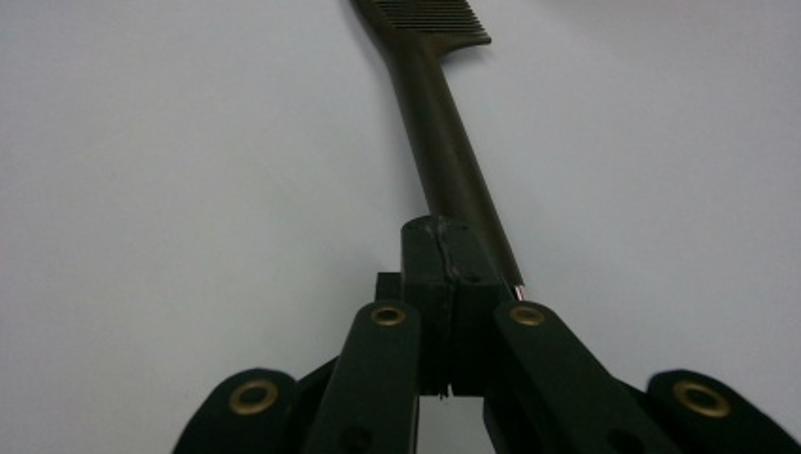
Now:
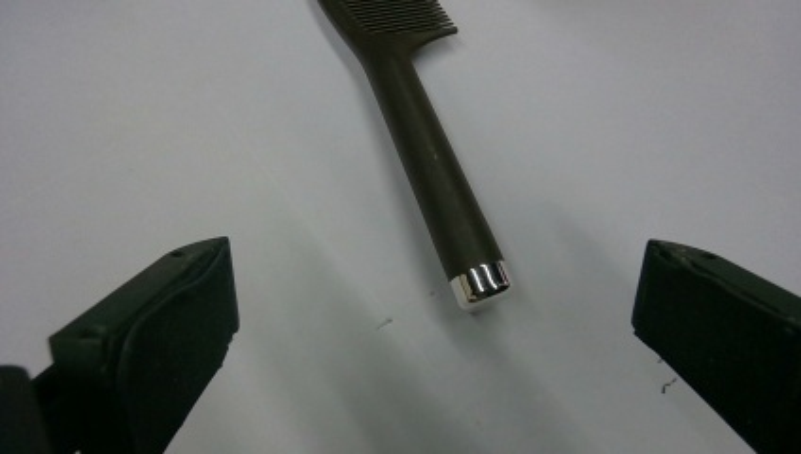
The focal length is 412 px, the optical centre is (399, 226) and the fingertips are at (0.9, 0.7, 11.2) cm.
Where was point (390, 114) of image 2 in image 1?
[409, 112]
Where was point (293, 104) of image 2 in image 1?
[307, 103]
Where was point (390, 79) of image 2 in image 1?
[414, 78]
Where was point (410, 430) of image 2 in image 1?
out of view
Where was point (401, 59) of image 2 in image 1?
[427, 56]
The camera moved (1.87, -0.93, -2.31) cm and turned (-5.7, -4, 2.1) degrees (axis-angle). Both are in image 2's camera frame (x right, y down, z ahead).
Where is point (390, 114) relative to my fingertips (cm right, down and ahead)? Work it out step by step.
Match in image 1: (409, 112)
Lens distortion: small
Corrected for the turn = (409, 112) rotated by (5.7, 4, -2.1) degrees = (434, 65)
Shift in y = 65 - 114 = -49 px
Pixels from centre = 65 - 226 = -161 px
Depth = (focal length · move down - pixels from centre · move ahead) / shift = (412 · (-0.93) - (-161) · (-2.31)) / (-49) = (-383.16 - 371.91) / (-49) = -755.07 / (-49) = 15.4 cm
Right of the camera = (x - centre x) · depth / focal length = (390 - 399) · 15.4 / 412 = -0.3 cm
Down from the camera = (y - centre y) · depth / focal length = (114 - 226) · 15.4 / 412 = -4.2 cm
Offset = (right, down, depth) - fingertips = (-0.3, -4.2, 15.4) - (0.9, 0.7, 11.2) = (-1.2, -4.9, 4.2) cm
Between the fingers? no
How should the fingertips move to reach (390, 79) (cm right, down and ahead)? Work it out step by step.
Match in image 1: (414, 78)
Lens distortion: small
Corrected for the turn = (414, 78) rotated by (5.7, 4, -2.1) degrees = (438, 28)
Shift in y = 28 - 79 = -51 px
Pixels from centre = 28 - 226 = -198 px
Depth = (focal length · move down - pixels from centre · move ahead) / shift = (412 · (-0.93) - (-198) · (-2.31)) / (-51) = (-383.16 - 457.38) / (-51) = -840.54 / (-51) = 16.5 cm
Right of the camera = (x - centre x) · depth / focal length = (390 - 399) · 16.5 / 412 = -0.4 cm
Down from the camera = (y - centre y) · depth / focal length = (79 - 226) · 16.5 / 412 = -5.9 cm
Offset = (right, down, depth) - fingertips = (-0.4, -5.9, 16.5) - (0.9, 0.7, 11.2) = (-1.3, -6.6, 5.3) cm
Between the fingers? no
